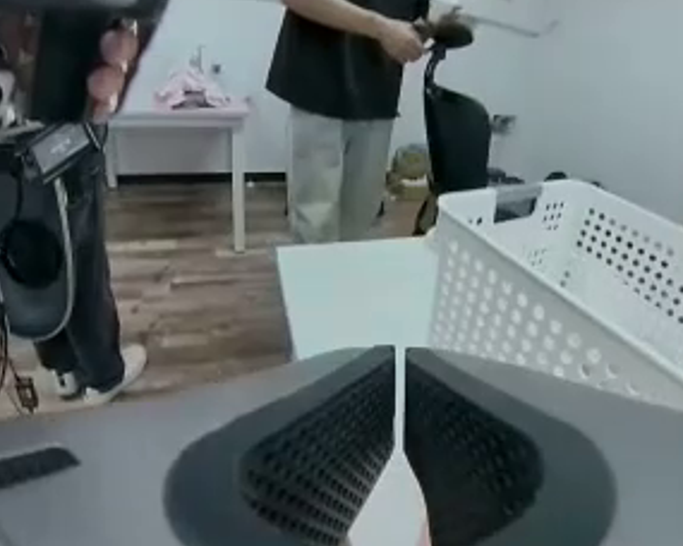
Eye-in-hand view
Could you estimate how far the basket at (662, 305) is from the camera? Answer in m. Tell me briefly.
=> Around 0.33 metres.
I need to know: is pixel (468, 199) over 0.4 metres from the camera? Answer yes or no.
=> No
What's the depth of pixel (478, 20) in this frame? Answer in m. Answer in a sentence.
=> It's roughly 2.27 metres from the lens.
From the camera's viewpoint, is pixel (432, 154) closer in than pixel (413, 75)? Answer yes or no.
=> Yes
